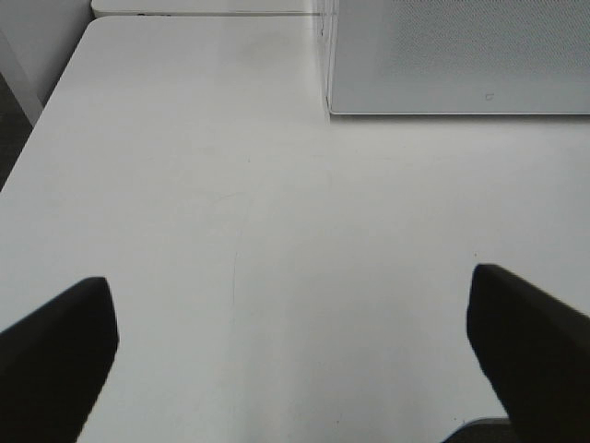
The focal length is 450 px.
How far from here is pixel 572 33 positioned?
0.47 m

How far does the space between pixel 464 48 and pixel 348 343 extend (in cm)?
32.3

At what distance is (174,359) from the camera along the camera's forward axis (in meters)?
0.36

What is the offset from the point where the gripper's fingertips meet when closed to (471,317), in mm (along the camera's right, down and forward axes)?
(48, -1, 1)

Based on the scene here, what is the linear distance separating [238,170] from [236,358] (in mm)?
209

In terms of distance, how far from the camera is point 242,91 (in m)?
0.59

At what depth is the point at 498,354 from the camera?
10.9 cm

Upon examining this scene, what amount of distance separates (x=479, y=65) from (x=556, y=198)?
0.526ft

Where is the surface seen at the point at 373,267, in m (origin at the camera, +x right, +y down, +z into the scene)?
(0.074, 0.061, 0.421)

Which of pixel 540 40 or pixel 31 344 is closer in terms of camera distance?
pixel 31 344

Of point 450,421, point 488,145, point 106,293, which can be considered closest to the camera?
point 106,293

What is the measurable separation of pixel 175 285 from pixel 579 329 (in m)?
0.36

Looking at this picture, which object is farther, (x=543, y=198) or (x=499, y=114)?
(x=499, y=114)

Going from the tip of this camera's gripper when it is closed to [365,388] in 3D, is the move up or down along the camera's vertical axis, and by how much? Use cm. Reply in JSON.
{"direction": "down", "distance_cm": 11.1}

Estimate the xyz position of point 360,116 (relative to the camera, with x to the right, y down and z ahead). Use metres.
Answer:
(0.082, -0.103, 0.555)

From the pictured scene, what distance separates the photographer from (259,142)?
0.53 m

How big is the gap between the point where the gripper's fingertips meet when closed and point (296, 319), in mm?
275

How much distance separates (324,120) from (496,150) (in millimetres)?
199

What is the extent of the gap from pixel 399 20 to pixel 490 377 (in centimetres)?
40.9

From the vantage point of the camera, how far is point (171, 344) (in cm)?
37.2

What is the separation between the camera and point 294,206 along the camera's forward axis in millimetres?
467

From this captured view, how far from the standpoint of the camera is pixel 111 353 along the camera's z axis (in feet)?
0.39

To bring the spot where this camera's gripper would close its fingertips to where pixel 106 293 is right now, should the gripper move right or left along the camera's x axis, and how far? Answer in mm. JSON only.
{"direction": "left", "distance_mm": 48}

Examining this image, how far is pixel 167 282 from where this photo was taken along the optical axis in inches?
16.09

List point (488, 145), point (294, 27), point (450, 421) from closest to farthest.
point (450, 421) < point (488, 145) < point (294, 27)

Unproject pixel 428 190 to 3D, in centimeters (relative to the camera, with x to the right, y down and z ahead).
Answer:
(14.2, -1.1, 47.9)

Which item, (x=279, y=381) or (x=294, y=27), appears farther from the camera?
(x=294, y=27)
